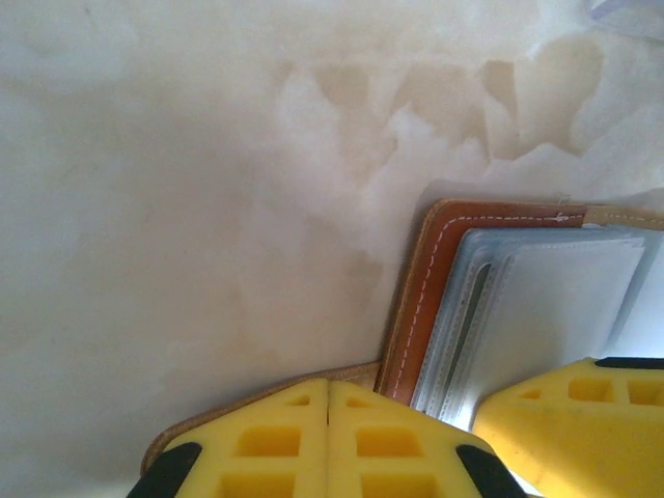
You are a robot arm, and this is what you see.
What distance separates the spot at pixel (403, 139) from the camera in centimetres?
It's 7.8 cm away.

The spot at pixel (537, 425) closer than the spot at pixel (169, 378)?
no

please estimate depth for the spot at pixel (384, 212)
Use centimetres.
It's 8.3 cm away.

How far are the spot at pixel (561, 221) and the spot at pixel (537, 425) from each other in centimetres?
roughly 5.2 cm

In terms of distance to the camera, which is greater: the spot at pixel (561, 221) or the spot at pixel (522, 49)?
the spot at pixel (561, 221)

camera to the spot at pixel (499, 29) distance pls
Use centimetres.
7.8 cm, roughly.

Distance of the spot at pixel (522, 49) relative to the spot at pixel (384, 212) in centimetres?
They're about 4.4 cm apart.

